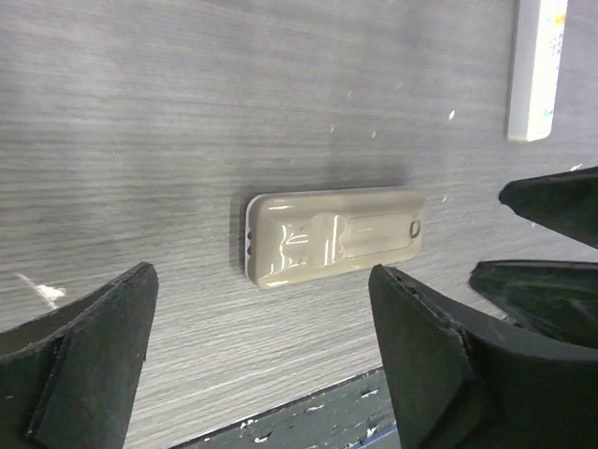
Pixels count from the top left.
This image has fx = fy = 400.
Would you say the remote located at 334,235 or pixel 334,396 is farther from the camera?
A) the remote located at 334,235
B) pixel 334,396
B)
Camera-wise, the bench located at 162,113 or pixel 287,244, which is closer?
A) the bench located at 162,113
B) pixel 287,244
A)
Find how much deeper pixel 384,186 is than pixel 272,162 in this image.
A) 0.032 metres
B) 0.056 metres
B)
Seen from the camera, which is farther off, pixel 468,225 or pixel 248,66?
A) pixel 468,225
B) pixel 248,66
A)
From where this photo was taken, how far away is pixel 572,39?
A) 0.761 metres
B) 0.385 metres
B)
